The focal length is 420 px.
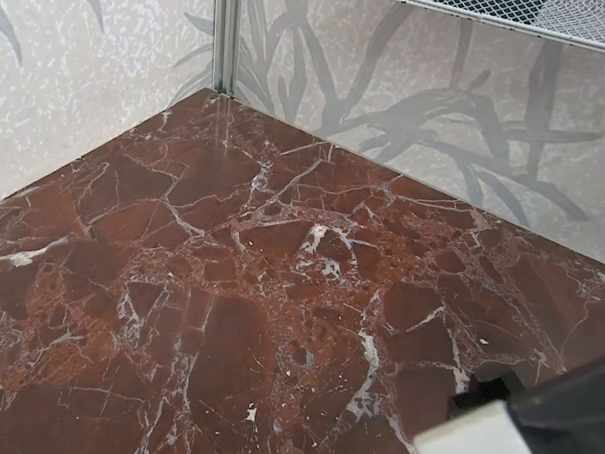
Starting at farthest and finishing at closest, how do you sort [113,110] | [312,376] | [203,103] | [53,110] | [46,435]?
[203,103], [113,110], [53,110], [312,376], [46,435]

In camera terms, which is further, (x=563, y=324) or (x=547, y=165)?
(x=547, y=165)

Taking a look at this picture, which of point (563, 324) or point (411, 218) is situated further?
point (411, 218)

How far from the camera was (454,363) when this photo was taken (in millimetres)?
428

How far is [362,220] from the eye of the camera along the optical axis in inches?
21.90

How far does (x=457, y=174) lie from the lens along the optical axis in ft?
2.266

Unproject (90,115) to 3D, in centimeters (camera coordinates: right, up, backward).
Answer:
(-30.7, 15.2, -56.8)

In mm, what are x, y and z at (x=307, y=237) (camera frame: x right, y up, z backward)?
(2, -14, -517)

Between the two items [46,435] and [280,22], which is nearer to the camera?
[46,435]

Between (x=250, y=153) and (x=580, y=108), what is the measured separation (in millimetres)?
392

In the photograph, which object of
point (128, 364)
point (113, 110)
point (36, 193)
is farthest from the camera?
point (113, 110)

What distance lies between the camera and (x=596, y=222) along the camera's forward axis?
63.2 centimetres

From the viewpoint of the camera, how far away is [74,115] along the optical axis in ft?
1.783

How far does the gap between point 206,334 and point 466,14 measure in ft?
1.296

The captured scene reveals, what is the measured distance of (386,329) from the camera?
44.0cm

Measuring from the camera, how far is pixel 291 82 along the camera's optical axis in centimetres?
75.5

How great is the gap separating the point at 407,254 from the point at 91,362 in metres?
0.368

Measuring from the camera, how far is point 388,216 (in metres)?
0.570

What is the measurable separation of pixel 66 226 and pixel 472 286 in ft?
1.531

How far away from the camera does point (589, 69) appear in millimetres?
568

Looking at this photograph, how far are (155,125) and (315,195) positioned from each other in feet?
0.904

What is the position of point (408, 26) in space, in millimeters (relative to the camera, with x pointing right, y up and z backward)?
(131, 247, -632)

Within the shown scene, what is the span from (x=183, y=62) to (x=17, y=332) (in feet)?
1.663
